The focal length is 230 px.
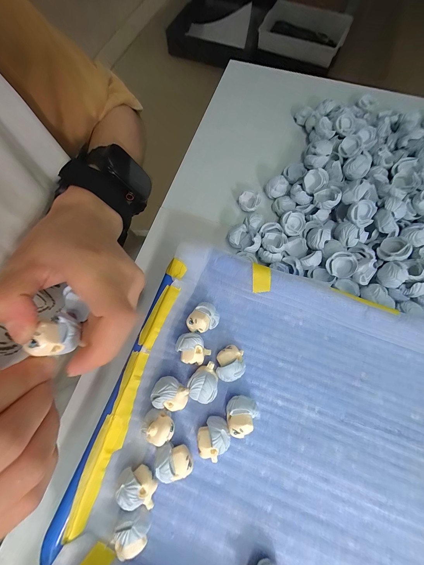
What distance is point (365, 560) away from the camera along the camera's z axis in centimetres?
15.7

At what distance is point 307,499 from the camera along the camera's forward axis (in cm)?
16.8

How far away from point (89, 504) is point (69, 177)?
0.234 m

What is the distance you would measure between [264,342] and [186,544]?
155 millimetres

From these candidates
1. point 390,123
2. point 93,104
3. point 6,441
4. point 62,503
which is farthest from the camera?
point 390,123

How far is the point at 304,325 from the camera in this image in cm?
21.0

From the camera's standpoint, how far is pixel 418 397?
19.1 cm

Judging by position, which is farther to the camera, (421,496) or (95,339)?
(421,496)

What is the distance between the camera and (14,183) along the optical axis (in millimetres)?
166

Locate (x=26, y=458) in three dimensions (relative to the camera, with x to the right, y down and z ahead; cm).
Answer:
(-8.2, 7.8, 10.1)

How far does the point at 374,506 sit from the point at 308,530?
2.05 inches

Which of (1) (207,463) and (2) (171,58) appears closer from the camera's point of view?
(1) (207,463)

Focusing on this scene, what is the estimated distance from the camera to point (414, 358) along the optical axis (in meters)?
0.199

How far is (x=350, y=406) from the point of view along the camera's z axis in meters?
0.188

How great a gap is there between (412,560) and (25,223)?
0.369 m

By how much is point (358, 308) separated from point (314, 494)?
0.145 metres

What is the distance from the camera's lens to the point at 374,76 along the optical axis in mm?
284

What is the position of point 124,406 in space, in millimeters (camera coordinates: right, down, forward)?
(-65, 93, 169)

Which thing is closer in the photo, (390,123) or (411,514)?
(411,514)

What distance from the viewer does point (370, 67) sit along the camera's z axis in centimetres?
25.8

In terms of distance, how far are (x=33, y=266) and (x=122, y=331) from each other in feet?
0.219

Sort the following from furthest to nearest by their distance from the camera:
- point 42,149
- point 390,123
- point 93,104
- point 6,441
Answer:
point 390,123, point 93,104, point 42,149, point 6,441

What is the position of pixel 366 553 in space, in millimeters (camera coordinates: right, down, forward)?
(107, 189, 158)
